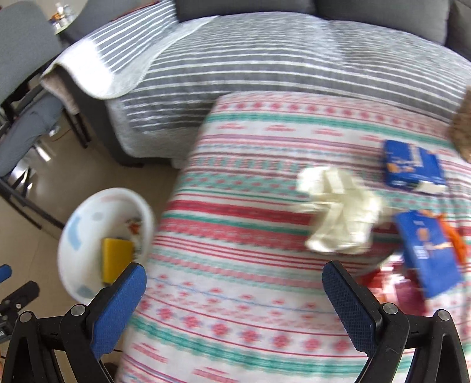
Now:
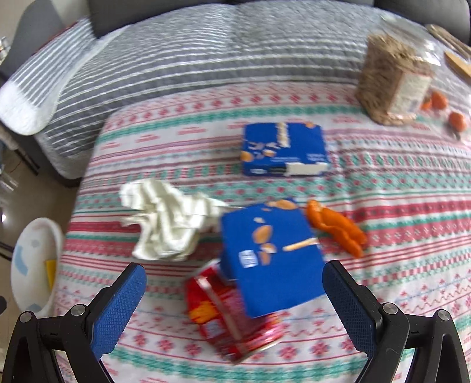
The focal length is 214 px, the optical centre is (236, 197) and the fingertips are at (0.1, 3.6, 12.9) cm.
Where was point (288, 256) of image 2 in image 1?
[439, 253]
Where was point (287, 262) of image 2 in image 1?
[438, 258]
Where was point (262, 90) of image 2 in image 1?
[383, 111]
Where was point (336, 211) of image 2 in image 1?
[448, 226]
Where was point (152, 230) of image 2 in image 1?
[333, 220]
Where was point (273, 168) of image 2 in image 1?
[411, 183]
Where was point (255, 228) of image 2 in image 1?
[416, 228]
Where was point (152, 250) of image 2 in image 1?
[329, 242]
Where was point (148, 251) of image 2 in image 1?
[325, 242]
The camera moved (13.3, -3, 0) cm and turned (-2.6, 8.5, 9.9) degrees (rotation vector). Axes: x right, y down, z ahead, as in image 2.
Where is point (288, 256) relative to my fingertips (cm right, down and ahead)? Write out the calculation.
Same point in image 1: (439, 253)
Lens distortion: too large to triangulate
Depth ≈ 15.5 cm
Right of the camera ≈ 4.0 cm
Down from the camera ≈ 4.5 cm
From the fingertips = (right, down, depth) - fingertips = (4.0, 4.5, 15.5) - (0.1, 3.6, 12.9) = (3.9, 0.9, 2.6) cm
Would closing now pinch that exact spot? no
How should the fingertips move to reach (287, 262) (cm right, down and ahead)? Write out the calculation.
Same point in image 1: (438, 258)
Lens distortion: too large to triangulate
Depth ≈ 15.1 cm
Right of the camera ≈ 3.8 cm
Down from the camera ≈ 4.9 cm
From the fingertips = (right, down, depth) - fingertips = (3.8, 4.9, 15.1) - (0.1, 3.6, 12.9) = (3.7, 1.3, 2.2) cm
Would closing now pinch that exact spot? no
